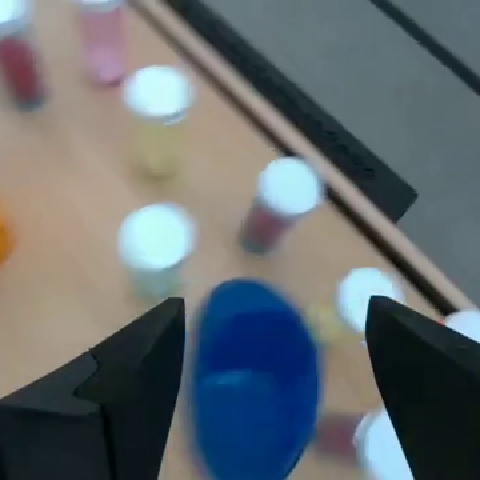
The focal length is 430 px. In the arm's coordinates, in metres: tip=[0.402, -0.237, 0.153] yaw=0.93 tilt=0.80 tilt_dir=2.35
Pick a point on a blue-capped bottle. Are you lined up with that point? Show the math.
Blue-capped bottle: at (256, 374)
Going straight down, the gripper lands at: (262, 333)
Error right in the image ≈ -0.001 m
Error up in the image ≈ -0.011 m
Image right, in the arm's axes = (cos(yaw), sin(yaw)) = (cos(0.93), sin(0.93)) = (0.598, 0.802)
Image up, in the arm's axes = (-sin(yaw), cos(yaw)) = (-0.802, 0.598)
Move = error right * image right + error up * image up = -0.001 * (0.598, 0.802) + (-0.011) * (-0.802, 0.598) = (0.008, -0.007) m
New position = tip + move = (0.402, -0.237) + (0.008, -0.007) = (0.410, -0.244) m
Length of the move = sqrt(0.008^2 + (-0.007)^2) = 0.011 m
Lined up (within 0.02 m)? 0.011 < 0.02, so yes
